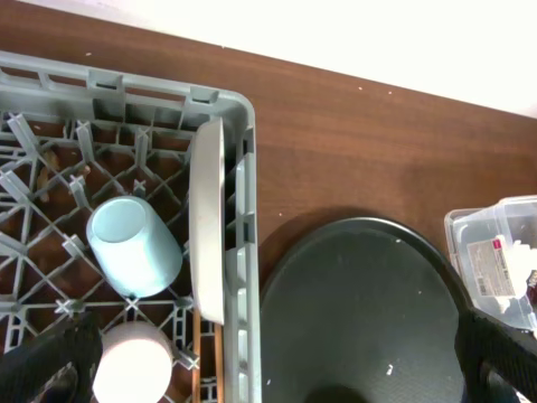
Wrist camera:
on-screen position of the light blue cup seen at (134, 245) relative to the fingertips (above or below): above
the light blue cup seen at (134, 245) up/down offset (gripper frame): 3.7 inches down
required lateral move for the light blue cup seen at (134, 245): left
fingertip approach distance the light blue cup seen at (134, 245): 7.3 inches
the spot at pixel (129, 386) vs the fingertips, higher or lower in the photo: lower
